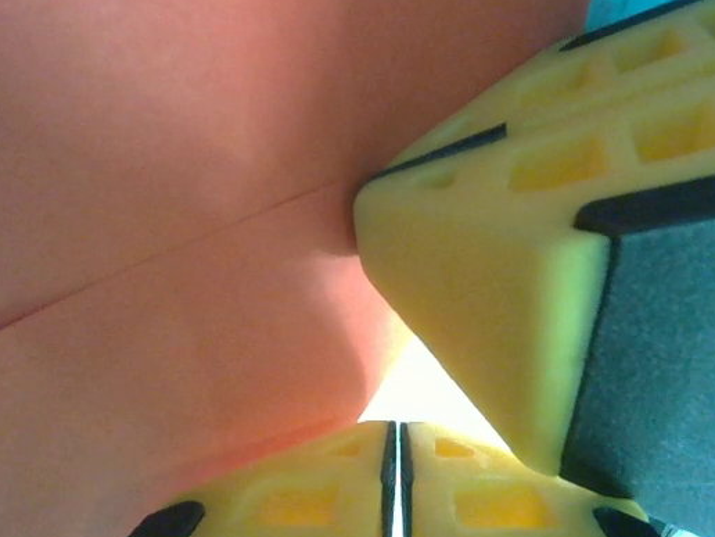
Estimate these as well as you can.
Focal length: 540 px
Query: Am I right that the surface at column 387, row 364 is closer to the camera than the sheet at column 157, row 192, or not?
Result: no
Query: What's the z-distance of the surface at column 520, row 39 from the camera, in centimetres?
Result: 7.9 centimetres
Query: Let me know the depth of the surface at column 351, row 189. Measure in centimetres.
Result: 7.6 centimetres
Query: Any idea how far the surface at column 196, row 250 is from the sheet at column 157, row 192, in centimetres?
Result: 0.9 centimetres
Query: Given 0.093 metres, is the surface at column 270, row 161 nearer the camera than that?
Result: yes
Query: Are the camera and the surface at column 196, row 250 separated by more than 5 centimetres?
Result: yes
